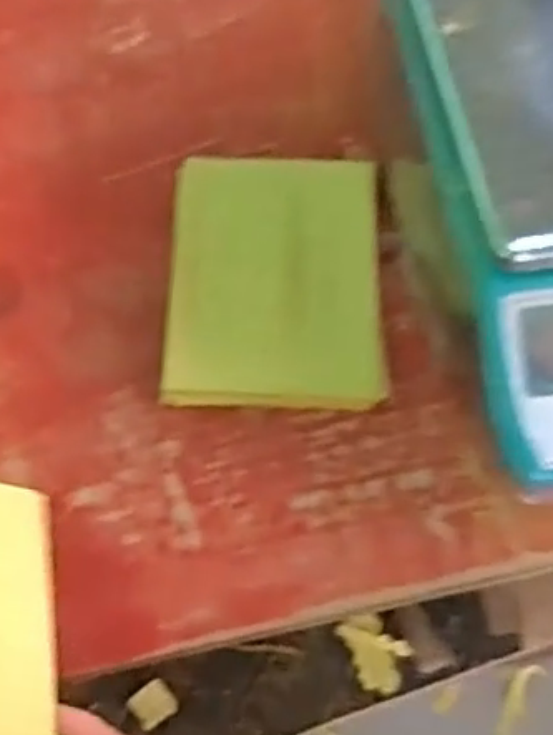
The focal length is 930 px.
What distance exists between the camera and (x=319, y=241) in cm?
55.6

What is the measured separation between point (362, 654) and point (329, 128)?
0.571 m

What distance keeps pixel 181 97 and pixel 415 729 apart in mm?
954

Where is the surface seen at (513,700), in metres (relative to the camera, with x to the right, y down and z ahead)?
(0.314, 0.447, 1.263)

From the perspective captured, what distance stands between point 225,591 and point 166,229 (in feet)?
0.735

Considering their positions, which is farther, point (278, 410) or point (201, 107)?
point (201, 107)

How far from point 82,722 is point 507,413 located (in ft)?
0.810

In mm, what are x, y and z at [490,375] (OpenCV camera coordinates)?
(103, 4, 466)

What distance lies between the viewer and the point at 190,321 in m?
0.527

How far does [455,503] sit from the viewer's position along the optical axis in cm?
48.9

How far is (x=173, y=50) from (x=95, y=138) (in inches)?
3.38

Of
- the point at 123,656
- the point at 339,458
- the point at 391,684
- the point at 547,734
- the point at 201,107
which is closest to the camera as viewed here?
the point at 123,656

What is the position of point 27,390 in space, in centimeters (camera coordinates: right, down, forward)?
(-14.1, 1.3, 51.3)

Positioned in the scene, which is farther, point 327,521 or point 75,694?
point 75,694

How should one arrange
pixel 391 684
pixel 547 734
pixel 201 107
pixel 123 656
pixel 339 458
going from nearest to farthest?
pixel 123 656, pixel 339 458, pixel 201 107, pixel 391 684, pixel 547 734

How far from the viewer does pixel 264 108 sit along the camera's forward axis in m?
0.609

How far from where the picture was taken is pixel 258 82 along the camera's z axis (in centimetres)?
61.8

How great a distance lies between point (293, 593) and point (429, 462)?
0.102 meters

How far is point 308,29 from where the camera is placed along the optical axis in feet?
2.097

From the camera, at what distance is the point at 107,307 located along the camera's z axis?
1.771ft

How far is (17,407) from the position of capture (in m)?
0.507

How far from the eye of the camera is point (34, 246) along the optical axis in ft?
1.846

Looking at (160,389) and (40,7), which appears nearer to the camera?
(160,389)
